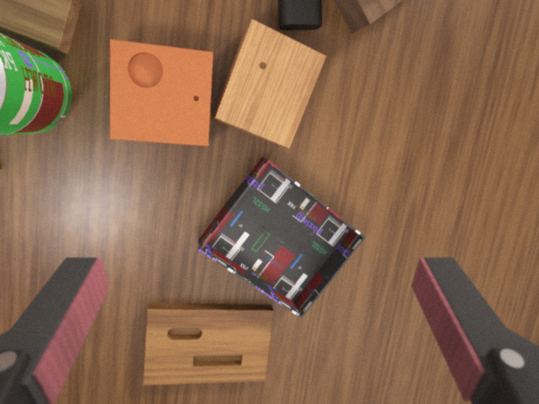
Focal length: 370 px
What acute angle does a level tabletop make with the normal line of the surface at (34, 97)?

0°

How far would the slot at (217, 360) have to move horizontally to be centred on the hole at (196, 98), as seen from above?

0.249 meters

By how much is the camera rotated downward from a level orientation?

73°

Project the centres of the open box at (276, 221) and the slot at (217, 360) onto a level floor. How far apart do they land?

0.139 meters

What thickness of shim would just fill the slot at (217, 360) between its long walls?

0.012 meters

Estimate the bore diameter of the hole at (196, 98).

0.004 meters

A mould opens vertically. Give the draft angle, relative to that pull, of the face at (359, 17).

0°

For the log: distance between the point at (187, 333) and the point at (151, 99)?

0.225 meters

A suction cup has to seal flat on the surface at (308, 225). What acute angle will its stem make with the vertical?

0°

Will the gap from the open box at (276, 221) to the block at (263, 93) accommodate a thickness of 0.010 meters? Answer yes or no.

Yes

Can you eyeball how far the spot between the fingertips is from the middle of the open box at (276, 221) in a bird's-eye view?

0.088 meters

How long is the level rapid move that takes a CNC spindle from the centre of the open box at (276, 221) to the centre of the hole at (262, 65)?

0.154 meters

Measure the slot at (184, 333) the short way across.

0.013 meters

